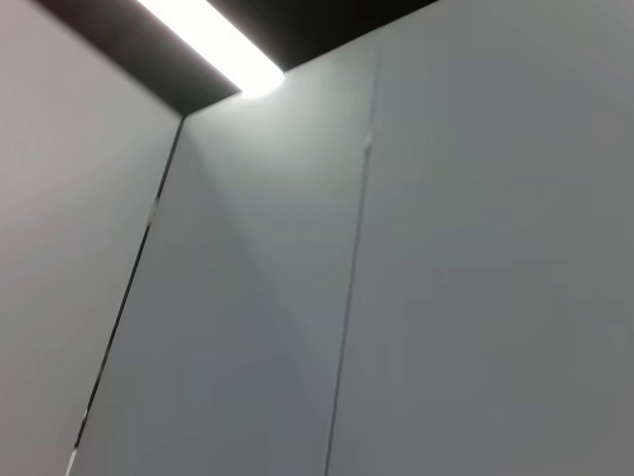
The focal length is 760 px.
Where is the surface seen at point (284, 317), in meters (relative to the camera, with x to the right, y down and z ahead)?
(-0.037, 0.091, 0.876)

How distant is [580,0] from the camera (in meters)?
0.80

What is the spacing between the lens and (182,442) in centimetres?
88.6

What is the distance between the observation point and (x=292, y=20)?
9.266 ft

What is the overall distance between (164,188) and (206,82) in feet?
5.65

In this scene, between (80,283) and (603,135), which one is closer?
(603,135)

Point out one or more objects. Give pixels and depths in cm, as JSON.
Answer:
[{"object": "ceiling light strip", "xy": [161, 0], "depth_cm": 99.9}]

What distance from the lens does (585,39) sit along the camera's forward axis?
76.6 cm

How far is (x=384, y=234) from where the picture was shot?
83.5 cm

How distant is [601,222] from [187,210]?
64.6cm

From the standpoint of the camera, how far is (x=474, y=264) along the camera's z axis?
0.73 meters

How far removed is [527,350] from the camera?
0.65m

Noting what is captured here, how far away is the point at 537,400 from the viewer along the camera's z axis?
0.62 metres

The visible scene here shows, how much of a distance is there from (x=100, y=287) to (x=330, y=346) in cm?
43.1

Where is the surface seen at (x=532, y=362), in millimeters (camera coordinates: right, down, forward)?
(181, 105, 639)

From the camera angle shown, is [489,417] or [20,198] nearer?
[489,417]

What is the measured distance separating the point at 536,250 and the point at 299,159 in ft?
1.32

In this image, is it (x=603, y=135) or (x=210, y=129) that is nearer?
(x=603, y=135)
